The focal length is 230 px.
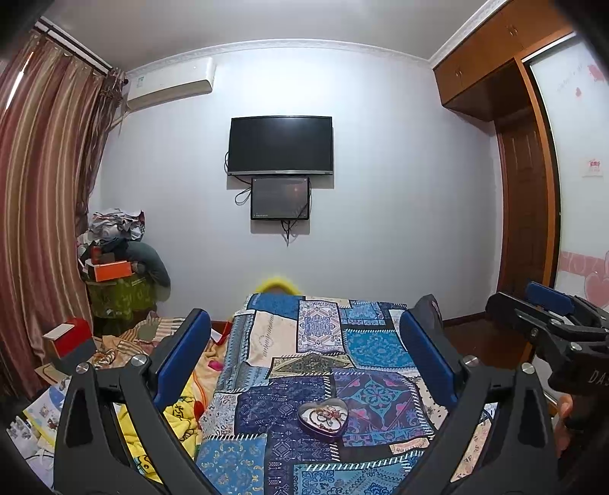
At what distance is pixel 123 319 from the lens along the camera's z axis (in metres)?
1.169

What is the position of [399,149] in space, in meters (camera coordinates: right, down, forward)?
(0.737, -0.754, 1.615)

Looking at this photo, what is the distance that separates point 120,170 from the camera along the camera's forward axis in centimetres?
149.8

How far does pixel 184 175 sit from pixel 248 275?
0.911 meters

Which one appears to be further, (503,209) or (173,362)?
(503,209)

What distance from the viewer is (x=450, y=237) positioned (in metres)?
1.717

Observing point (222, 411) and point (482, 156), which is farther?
point (482, 156)

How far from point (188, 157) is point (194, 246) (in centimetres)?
68.3

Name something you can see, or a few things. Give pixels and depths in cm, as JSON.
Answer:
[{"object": "TV", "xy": [281, 146], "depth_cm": 150.5}, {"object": "blue patchwork bedspread", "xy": [301, 354], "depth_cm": 70.5}, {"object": "heart-shaped tin", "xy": [322, 418], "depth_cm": 36.3}]

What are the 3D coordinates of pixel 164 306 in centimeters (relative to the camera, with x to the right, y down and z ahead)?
(-117.6, 50.6, 165.0)

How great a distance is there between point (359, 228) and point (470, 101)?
1.562 m

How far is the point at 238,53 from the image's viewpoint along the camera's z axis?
4.763 feet

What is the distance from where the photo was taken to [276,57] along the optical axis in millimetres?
1480

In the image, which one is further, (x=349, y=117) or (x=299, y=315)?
(x=349, y=117)

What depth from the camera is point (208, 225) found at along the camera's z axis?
160.9cm

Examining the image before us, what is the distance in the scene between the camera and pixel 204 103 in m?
1.499

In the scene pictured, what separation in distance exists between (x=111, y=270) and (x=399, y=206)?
6.847ft

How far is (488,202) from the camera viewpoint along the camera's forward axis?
1705 millimetres
